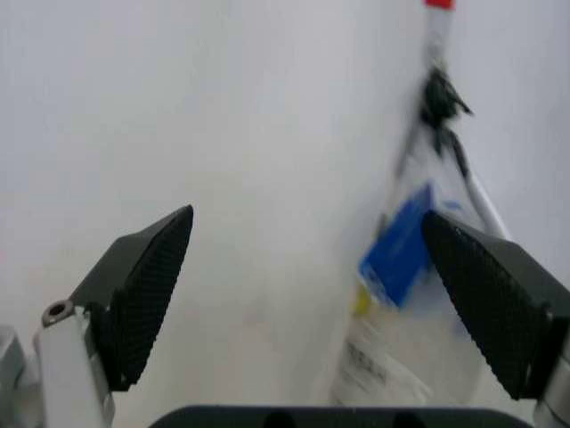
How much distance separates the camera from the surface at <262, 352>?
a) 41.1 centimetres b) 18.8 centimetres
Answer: a) 41.1 centimetres
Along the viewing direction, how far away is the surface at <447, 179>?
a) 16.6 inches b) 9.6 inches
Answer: a) 16.6 inches
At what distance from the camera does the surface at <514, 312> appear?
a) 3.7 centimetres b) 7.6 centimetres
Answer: b) 7.6 centimetres
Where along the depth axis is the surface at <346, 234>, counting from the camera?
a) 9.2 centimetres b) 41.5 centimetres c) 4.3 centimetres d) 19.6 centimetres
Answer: b) 41.5 centimetres
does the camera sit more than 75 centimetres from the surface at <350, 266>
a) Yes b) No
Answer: b) No
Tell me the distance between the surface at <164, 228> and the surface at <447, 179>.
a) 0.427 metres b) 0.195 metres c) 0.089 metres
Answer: a) 0.427 metres
